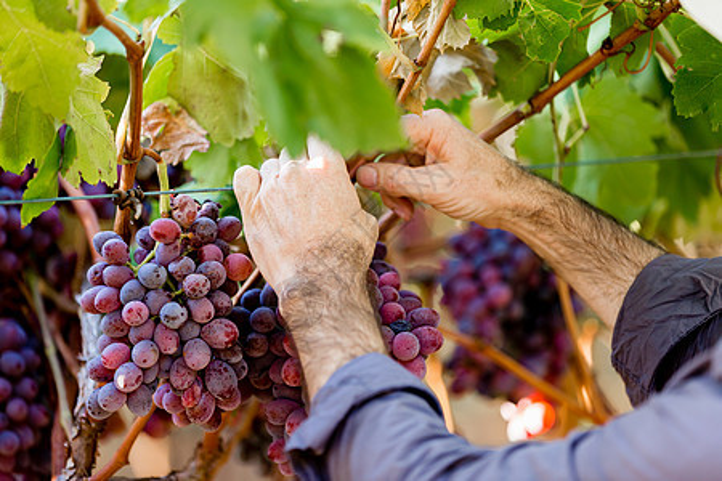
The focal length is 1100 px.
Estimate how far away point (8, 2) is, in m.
0.81
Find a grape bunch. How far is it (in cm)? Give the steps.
Position in the image: (169, 318)
Endpoints: (159, 406), (182, 196)
Size in the image = sqrt((182 - 159)^2 + (406 - 196)^2) = 211 px
Real size ≈ 16.4 cm
Depth = focal length * real size / size in the image = 1100 * 16.4 / 211 = 85.5 cm
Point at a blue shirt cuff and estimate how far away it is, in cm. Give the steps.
Position in the image: (353, 398)
Endpoints: (286, 444), (405, 369)
Size in the image = sqrt((405 - 286)^2 + (444 - 369)^2) = 141 px
Real size ≈ 9.7 cm
Depth = focal length * real size / size in the image = 1100 * 9.7 / 141 = 75.7 cm
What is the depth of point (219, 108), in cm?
88.5
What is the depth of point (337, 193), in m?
0.88
